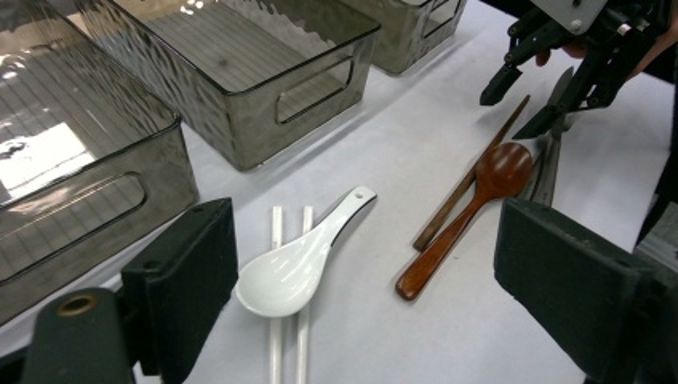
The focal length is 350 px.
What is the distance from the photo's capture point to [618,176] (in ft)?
1.071

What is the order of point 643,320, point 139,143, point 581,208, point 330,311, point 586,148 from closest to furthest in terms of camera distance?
point 643,320 < point 139,143 < point 330,311 < point 581,208 < point 586,148

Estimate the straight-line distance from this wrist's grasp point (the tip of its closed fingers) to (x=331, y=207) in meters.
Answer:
0.152

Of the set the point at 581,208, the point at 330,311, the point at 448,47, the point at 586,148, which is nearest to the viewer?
the point at 330,311

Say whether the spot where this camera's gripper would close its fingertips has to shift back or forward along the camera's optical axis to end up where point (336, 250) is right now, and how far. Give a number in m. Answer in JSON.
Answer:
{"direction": "forward", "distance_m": 0.130}

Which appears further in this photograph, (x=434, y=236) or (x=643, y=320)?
(x=434, y=236)

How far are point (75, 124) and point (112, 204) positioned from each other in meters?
0.095

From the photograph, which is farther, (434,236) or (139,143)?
(434,236)

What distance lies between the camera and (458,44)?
0.436 meters

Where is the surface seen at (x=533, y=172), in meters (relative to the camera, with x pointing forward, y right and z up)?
(0.309, 0.174, 0.019)

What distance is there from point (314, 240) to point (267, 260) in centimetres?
3.5

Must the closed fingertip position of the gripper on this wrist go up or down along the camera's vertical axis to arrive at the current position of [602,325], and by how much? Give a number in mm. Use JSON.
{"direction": "down", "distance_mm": 18}

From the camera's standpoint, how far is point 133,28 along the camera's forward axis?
0.855ft

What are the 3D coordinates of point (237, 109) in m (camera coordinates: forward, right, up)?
(0.222, -0.065, 0.053)

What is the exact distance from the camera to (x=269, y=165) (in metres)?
0.281

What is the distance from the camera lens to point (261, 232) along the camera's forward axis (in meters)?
0.244

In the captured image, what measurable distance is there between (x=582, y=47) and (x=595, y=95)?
45mm

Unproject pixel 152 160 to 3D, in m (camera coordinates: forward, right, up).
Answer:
(0.194, -0.105, 0.018)

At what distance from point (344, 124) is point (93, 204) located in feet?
0.678

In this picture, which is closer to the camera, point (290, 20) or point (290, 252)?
point (290, 252)

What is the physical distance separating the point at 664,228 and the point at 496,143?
1244mm

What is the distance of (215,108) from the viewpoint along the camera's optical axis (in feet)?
0.775

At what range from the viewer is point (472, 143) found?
0.329m

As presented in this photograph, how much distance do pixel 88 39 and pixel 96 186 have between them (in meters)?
0.123

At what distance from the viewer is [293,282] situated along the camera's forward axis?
20.8cm

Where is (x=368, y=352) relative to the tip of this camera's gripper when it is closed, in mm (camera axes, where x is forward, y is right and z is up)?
(92, 8, -87)

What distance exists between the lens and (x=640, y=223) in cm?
29.5
